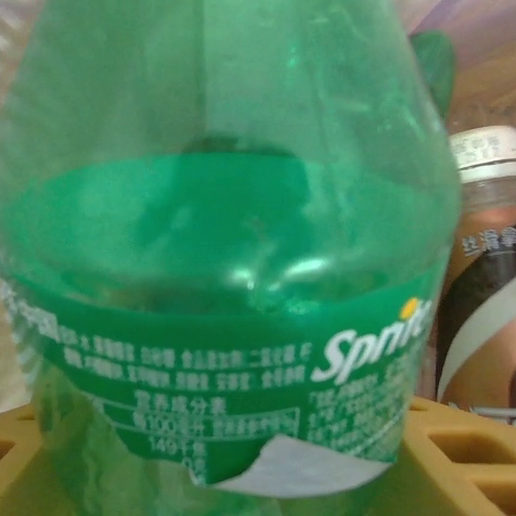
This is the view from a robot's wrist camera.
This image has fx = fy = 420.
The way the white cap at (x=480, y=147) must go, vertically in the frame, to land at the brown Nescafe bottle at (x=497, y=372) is down.
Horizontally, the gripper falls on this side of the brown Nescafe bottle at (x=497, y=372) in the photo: left
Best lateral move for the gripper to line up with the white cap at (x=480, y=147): right.
